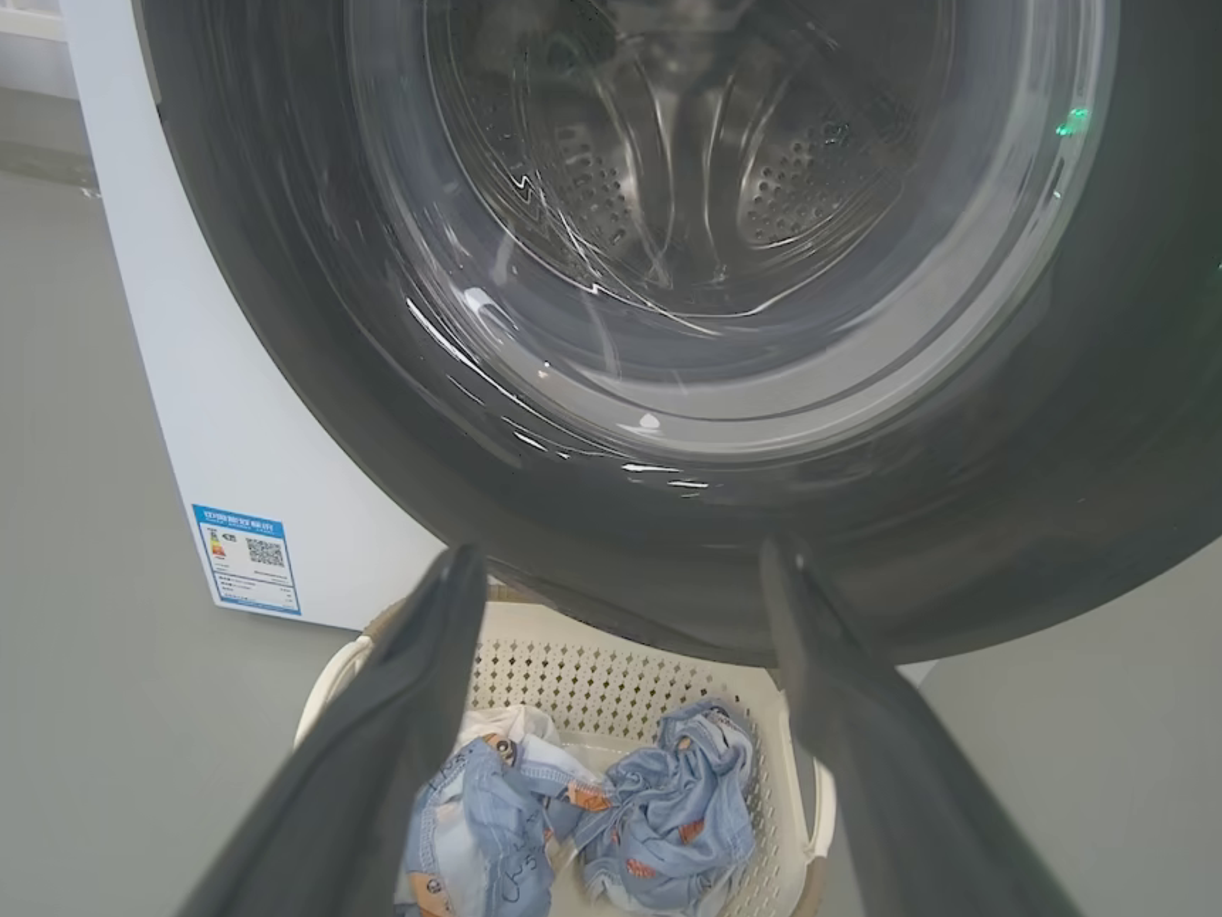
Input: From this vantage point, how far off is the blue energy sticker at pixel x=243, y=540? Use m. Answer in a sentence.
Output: The blue energy sticker at pixel x=243, y=540 appears at a camera distance of 0.506 metres.
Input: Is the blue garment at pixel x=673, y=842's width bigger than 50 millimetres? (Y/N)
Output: Y
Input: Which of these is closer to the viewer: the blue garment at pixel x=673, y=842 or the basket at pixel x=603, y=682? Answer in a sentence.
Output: Comparing the blue garment at pixel x=673, y=842 and the basket at pixel x=603, y=682, the smaller distance from the camera belongs to the blue garment.
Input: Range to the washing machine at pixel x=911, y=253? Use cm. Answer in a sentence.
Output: The depth of the washing machine at pixel x=911, y=253 is 36.7 centimetres.
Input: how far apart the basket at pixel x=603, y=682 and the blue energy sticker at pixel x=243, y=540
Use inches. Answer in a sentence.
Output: The 3D distance between the basket at pixel x=603, y=682 and the blue energy sticker at pixel x=243, y=540 comes to 11.2 inches.
